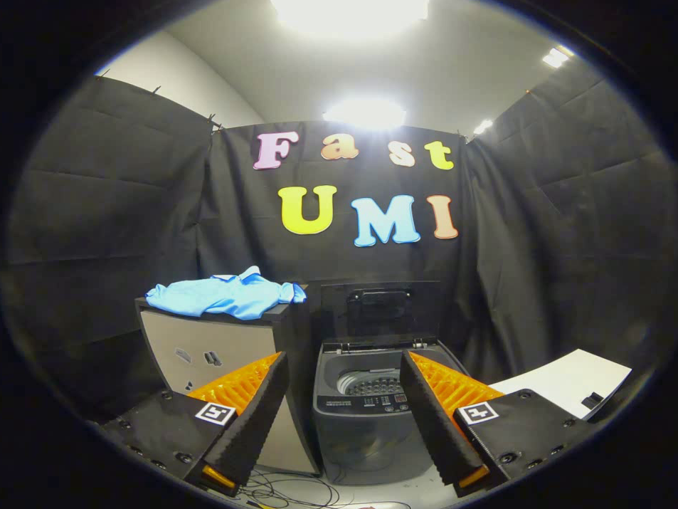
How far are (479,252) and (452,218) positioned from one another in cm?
30.8

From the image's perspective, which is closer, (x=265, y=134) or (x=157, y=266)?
(x=157, y=266)

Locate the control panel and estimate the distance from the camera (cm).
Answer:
[379,403], 39.6 cm

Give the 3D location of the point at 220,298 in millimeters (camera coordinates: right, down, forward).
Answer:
(-229, 94, 399)

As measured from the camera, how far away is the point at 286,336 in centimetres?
41.8

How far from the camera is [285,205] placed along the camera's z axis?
128.2cm

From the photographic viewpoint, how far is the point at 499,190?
1.016m

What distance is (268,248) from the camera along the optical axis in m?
1.235

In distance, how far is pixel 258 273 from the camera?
0.603 metres

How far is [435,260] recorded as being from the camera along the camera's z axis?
4.087 feet

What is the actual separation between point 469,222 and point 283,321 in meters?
1.276

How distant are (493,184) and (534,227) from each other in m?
0.420

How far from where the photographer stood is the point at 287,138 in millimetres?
1345

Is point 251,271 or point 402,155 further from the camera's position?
point 402,155

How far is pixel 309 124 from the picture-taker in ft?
4.537

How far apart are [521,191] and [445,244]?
58.2 centimetres

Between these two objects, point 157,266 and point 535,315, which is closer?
point 535,315

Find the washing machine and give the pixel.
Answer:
(365, 439)

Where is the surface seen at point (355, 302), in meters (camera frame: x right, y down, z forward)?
(0.047, 0.160, 0.657)
